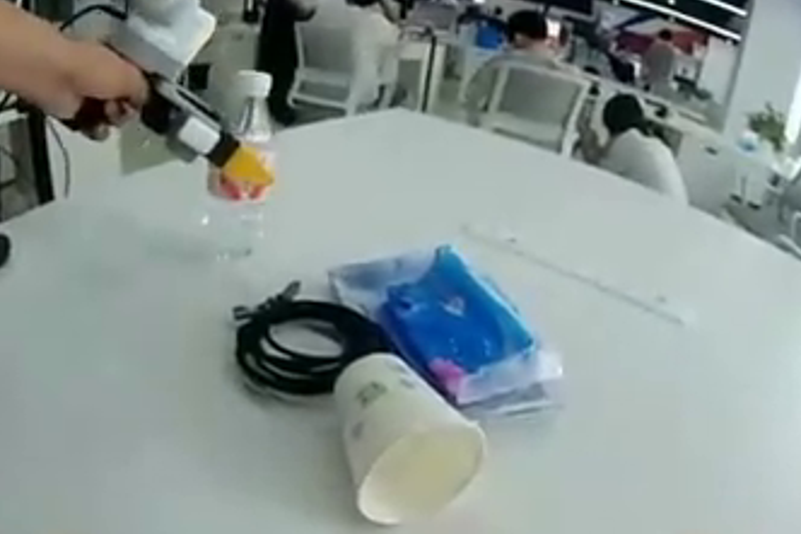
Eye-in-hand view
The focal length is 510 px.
### Check whether the width of the paper cup @ (411, 448) is under 0.036m.
Nope.

### How long do you think the paper cup @ (411, 448) is in m?
Approx. 0.10m.

### At what distance from the camera does the paper cup @ (411, 448) appear in m?
Approx. 0.25m.

